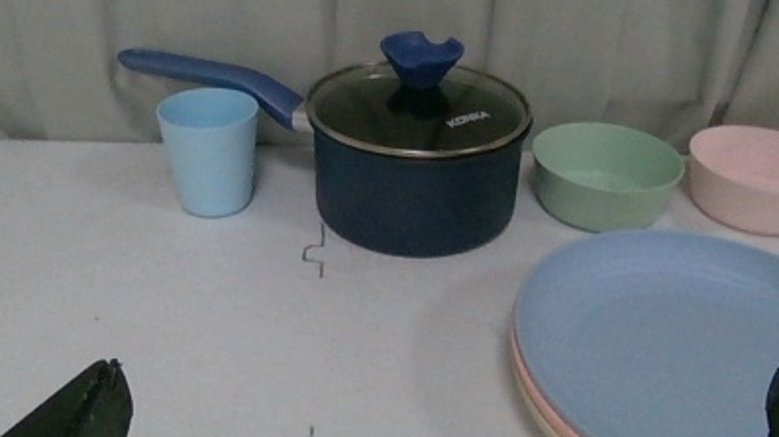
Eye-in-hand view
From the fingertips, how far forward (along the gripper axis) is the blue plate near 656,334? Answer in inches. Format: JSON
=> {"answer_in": 11.9}
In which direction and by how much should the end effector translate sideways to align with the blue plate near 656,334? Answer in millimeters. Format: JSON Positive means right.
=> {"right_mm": 175}
